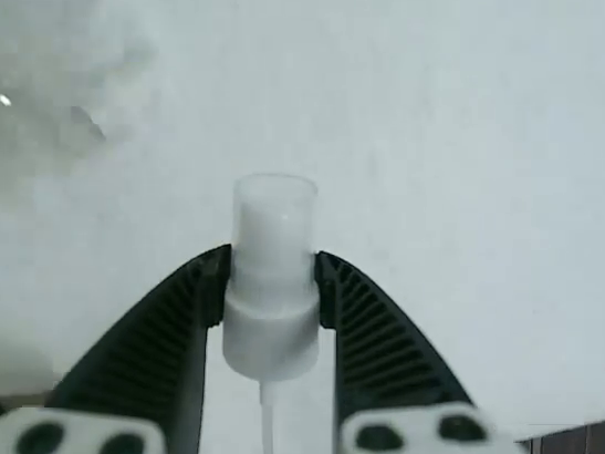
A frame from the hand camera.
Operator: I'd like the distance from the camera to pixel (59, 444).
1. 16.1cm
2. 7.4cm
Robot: 2. 7.4cm
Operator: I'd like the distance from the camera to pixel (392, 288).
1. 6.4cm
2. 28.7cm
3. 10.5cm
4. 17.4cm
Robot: 2. 28.7cm
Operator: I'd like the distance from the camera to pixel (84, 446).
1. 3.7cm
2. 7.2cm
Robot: 2. 7.2cm
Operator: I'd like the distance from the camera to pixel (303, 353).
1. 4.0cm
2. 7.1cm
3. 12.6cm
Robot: 3. 12.6cm
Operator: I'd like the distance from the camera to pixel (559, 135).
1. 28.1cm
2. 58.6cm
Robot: 1. 28.1cm
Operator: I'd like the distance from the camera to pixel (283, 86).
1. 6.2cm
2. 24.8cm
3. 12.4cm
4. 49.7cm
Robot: 2. 24.8cm
